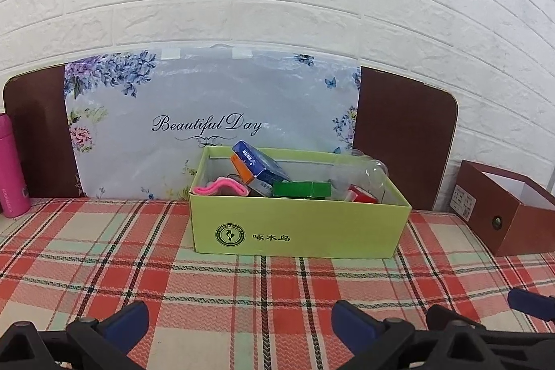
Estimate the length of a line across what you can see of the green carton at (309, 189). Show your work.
True span ≈ 8.2 cm
Edge pixels: (271, 189), (331, 190)
Apparent span = sqrt((331 - 271)^2 + (190 - 189)^2) = 60 px
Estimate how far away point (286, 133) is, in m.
0.444
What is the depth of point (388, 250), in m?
0.371
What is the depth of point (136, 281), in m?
0.334
